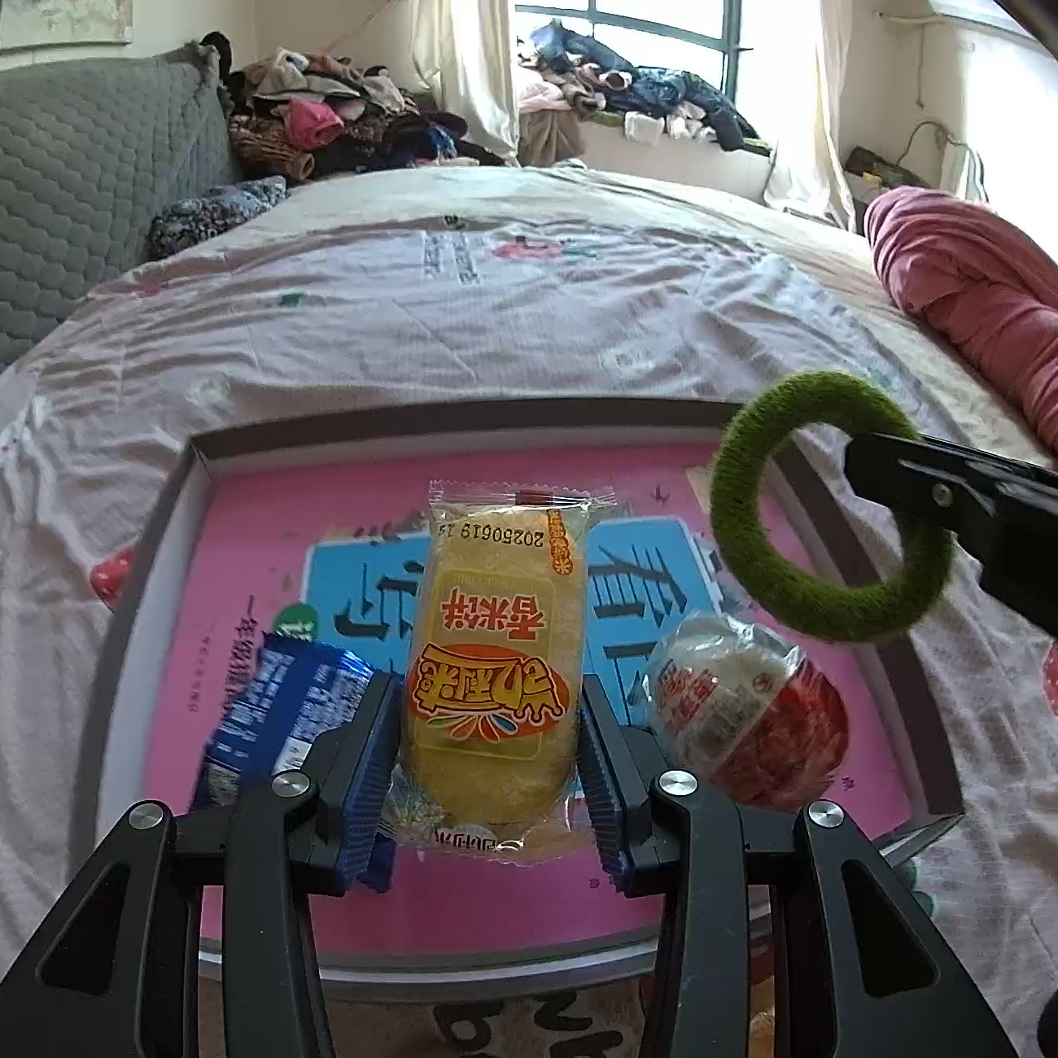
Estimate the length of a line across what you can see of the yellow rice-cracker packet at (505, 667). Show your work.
Real span: about 3.8 cm
Opposite edges: (411, 655), (580, 677)
Apparent span = sqrt((580 - 411)^2 + (677 - 655)^2) = 170 px
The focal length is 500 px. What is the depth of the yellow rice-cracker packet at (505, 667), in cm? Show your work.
Distance from the camera = focal length * real span / apparent span = 500 * 3.8 / 170 = 11.2 cm
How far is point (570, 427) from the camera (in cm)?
24.2
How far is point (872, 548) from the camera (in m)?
0.21
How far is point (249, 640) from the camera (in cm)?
18.1
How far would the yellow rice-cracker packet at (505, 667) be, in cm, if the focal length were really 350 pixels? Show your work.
Distance from the camera = focal length * real span / apparent span = 350 * 3.8 / 170 = 7.8 cm
